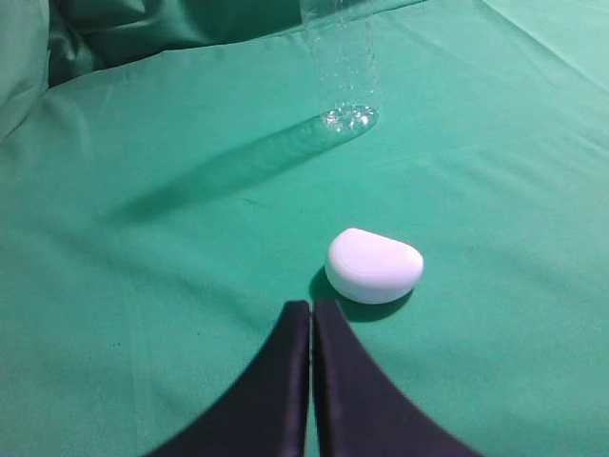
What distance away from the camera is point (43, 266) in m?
0.380

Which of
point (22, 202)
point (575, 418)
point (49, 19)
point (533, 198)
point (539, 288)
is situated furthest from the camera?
point (49, 19)

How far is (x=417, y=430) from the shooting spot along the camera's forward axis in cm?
6.6

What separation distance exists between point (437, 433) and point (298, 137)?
38.7 cm

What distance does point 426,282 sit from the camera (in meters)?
0.290

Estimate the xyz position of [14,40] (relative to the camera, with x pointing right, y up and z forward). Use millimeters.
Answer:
(-326, 194, 530)

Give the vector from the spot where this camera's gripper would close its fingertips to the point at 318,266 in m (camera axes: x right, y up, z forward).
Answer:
(0.007, -0.005, 0.199)

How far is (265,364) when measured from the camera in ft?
0.281

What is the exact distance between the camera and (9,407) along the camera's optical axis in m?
0.294

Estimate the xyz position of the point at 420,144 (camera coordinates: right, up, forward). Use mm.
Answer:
(96, 57, 391)

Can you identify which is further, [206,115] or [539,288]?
[206,115]

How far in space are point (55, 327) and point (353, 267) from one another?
21.7 centimetres

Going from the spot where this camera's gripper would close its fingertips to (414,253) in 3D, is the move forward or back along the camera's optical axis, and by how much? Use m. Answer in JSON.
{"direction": "forward", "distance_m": 0.156}

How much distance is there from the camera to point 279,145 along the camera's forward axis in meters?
0.434

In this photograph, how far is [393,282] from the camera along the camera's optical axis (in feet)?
0.874

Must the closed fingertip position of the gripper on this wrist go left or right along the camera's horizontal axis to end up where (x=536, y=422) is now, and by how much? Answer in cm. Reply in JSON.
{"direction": "right", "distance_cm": 10.6}

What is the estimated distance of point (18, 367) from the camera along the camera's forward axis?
314 mm

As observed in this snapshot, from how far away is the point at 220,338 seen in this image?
0.963ft

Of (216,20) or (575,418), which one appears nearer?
(575,418)

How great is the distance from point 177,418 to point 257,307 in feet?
0.255

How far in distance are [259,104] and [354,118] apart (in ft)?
0.396

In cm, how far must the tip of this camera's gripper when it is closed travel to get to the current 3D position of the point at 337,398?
4.5

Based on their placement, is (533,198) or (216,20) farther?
(216,20)

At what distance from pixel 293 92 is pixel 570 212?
0.977 ft

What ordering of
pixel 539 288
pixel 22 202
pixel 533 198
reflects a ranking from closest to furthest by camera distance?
pixel 539 288, pixel 533 198, pixel 22 202

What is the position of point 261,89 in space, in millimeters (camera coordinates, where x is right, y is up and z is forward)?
(-48, 138, 522)

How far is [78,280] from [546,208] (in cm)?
34.1
